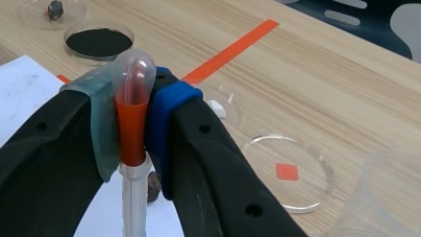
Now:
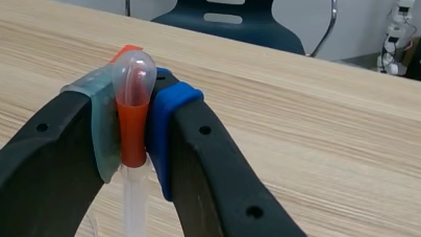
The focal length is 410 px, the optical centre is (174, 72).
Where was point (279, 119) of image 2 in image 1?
[367, 90]
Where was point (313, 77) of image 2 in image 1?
[401, 71]
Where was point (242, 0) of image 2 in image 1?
[364, 5]
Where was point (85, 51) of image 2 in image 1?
[240, 17]
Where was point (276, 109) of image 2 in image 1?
[366, 83]
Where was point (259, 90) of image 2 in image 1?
[358, 69]
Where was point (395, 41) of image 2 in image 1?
out of view
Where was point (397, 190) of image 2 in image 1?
out of view
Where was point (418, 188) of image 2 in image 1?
out of view
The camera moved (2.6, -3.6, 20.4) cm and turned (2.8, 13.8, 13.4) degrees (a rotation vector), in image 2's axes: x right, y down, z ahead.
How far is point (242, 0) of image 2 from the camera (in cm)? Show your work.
Match in image 1: (364, 5)
Lens distortion: small
Corrected for the turn = (364, 5) rotated by (-2.8, -13.8, -13.4) degrees = (238, 2)
Parallax in x = 238 − 242 = -4 px, too small to triangulate
Estimated depth ≈ 114.0 cm
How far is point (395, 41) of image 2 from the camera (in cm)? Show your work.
Match in image 1: out of view, so can't triangulate
Estimated depth ≈ 163.2 cm
